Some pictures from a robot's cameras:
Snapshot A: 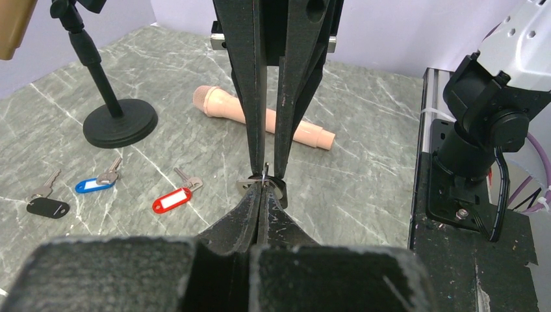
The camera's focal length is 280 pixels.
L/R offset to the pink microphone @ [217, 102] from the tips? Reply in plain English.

The lateral offset of the pink microphone @ [217, 102] from the gripper fingertips is 3.4 in left.

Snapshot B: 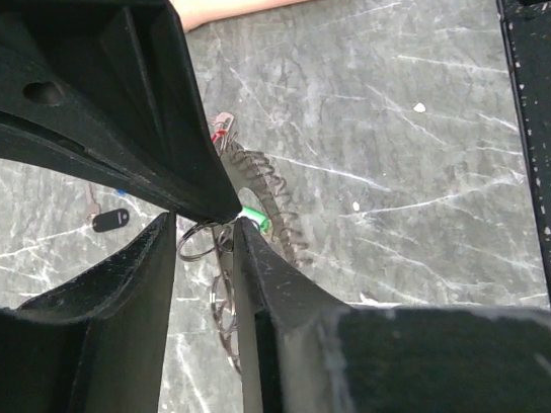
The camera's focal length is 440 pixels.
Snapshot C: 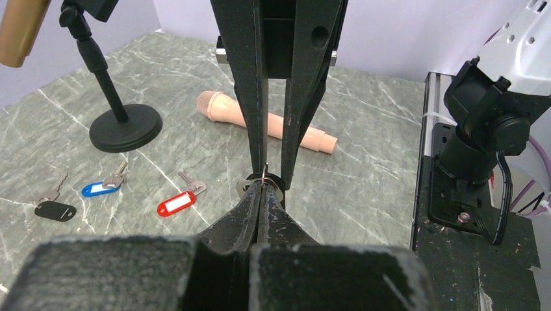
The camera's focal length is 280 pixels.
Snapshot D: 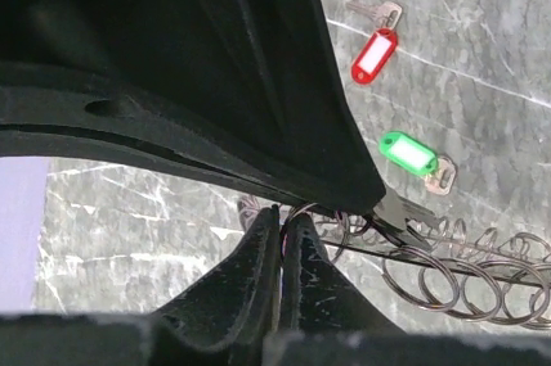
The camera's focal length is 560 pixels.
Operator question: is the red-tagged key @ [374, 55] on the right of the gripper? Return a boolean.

true

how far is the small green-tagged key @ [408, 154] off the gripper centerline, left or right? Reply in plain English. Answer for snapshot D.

Taken left-right from the claw, the small green-tagged key @ [408, 154] is located 3.0 in right.

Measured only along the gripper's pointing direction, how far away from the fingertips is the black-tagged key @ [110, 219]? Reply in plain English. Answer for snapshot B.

Ignoring sideways offset, the black-tagged key @ [110, 219] is ahead of the fingertips along the gripper's axis by 7.7 in.

